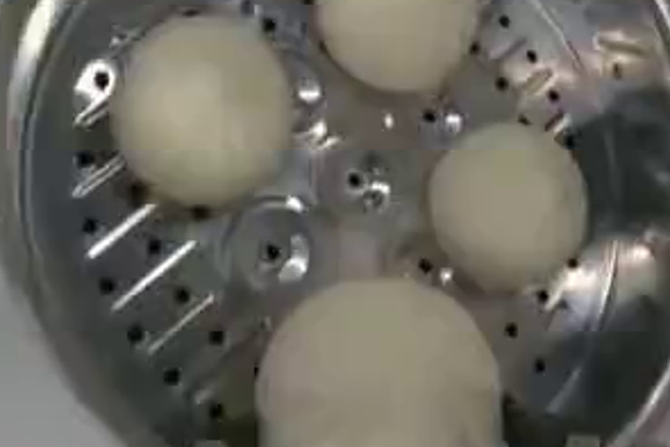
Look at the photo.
The real-world width of the smooth cream-white bun at (201, 103) is close to 2.7 in.
